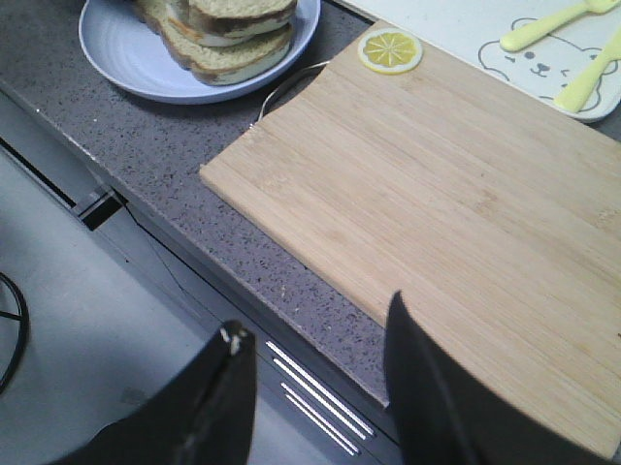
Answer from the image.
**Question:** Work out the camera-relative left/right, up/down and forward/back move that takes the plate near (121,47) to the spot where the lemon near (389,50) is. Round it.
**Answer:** right 25 centimeters; down 1 centimeter; back 3 centimeters

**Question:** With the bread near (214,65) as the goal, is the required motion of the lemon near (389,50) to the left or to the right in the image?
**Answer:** left

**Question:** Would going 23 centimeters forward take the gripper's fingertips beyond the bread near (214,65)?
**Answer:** no

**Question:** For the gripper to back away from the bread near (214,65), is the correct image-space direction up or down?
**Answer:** down

